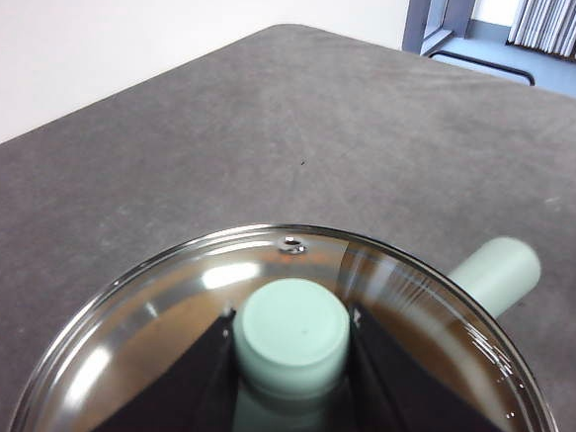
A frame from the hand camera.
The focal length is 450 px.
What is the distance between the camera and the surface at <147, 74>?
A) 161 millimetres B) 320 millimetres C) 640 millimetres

C

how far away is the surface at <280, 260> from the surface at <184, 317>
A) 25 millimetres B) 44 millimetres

B

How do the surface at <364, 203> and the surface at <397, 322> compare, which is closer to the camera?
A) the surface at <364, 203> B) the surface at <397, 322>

B

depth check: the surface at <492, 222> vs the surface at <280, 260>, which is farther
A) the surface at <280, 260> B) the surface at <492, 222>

B

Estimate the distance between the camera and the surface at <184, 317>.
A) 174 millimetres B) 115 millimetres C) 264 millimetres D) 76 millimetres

A

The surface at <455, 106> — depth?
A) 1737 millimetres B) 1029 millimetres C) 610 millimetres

C

